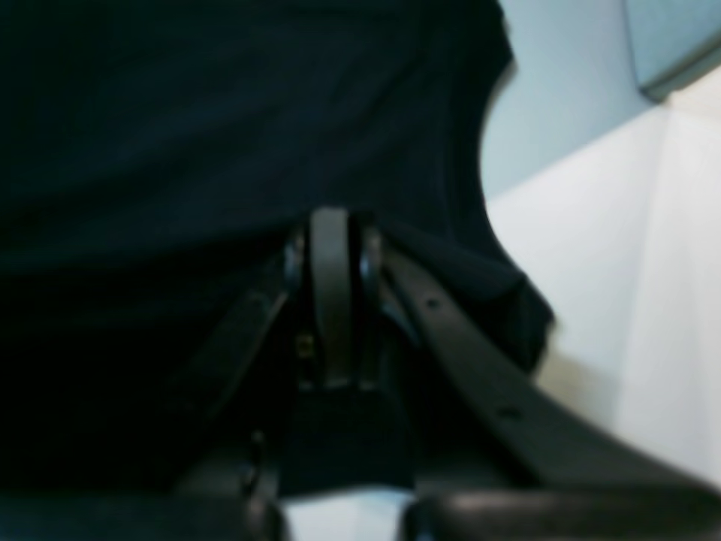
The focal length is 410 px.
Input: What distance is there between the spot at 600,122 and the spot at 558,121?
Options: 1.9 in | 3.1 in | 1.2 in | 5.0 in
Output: 1.2 in
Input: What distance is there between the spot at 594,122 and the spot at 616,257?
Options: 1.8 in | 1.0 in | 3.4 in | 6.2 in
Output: 3.4 in
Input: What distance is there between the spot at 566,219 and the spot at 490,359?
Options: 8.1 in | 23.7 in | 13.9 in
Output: 8.1 in
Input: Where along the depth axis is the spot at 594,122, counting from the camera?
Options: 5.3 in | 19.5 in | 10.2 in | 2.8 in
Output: 10.2 in
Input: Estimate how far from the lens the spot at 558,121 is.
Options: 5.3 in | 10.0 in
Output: 10.0 in
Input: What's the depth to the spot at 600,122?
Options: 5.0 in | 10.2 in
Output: 10.2 in
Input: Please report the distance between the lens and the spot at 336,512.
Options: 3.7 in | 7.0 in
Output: 7.0 in
